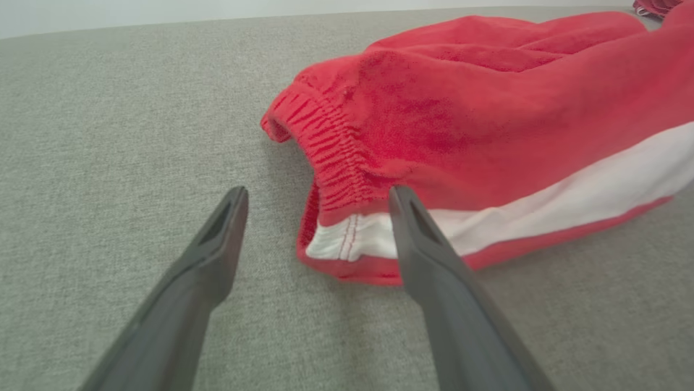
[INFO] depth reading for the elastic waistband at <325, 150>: 11.7 cm
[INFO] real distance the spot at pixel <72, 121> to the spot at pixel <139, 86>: 5.1 cm
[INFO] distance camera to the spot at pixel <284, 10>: 53.9 cm
